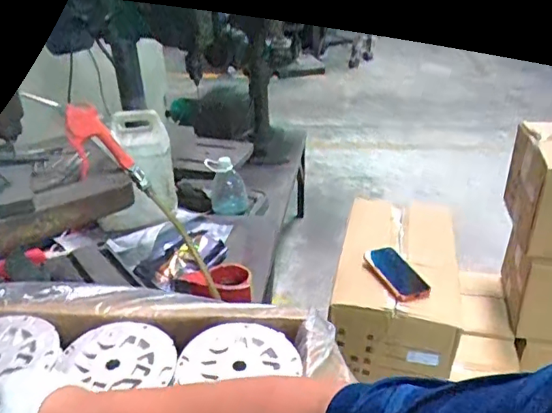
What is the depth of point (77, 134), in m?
0.777
